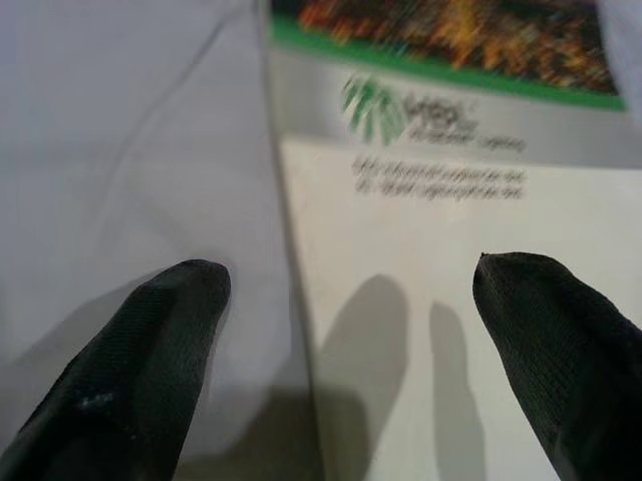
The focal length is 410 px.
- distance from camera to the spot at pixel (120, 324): 68 millimetres
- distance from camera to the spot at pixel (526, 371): 78 millimetres
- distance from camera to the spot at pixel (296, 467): 101 millimetres
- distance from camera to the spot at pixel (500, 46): 174 millimetres
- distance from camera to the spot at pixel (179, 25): 129 millimetres
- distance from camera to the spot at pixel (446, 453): 113 millimetres
